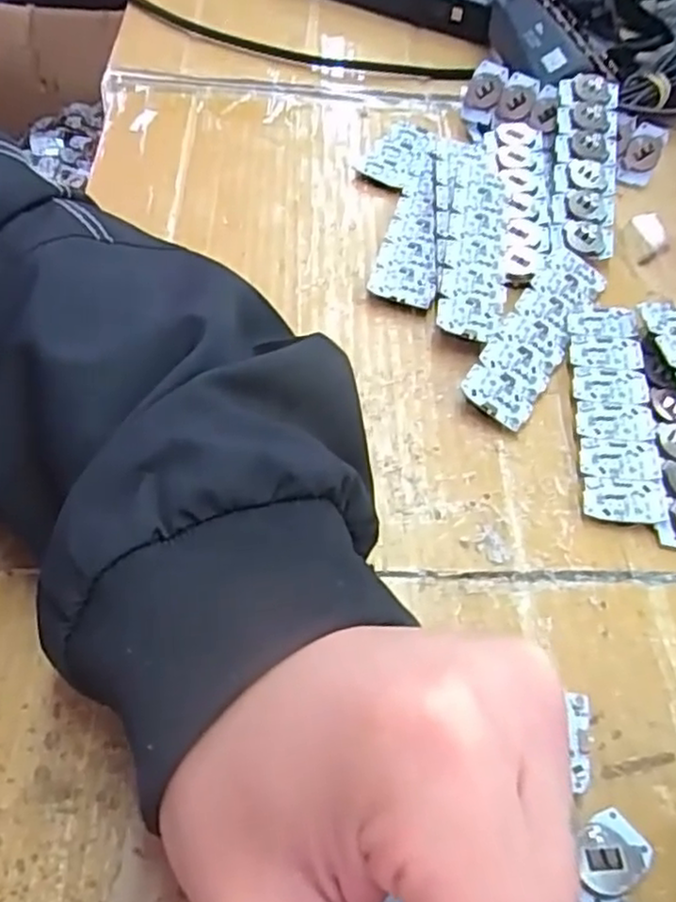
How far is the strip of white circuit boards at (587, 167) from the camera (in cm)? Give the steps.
Edge pixels: (587, 74), (580, 256)
Real size ≈ 9.1 cm
Size in pixels = √((587 - 580)² + (256 - 74)²) = 182 px
Focal length ≈ 700 px
Depth = focal length · real size / size in pixels = 700 · 9.1 / 182 = 35.0 cm
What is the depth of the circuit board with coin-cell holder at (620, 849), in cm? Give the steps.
Edge pixels: (614, 807), (614, 901)
Real size ≈ 2.6 cm
Size in pixels = 901 - 807 = 94 px
Depth = focal length · real size / size in pixels = 700 · 2.6 / 94 = 19.4 cm
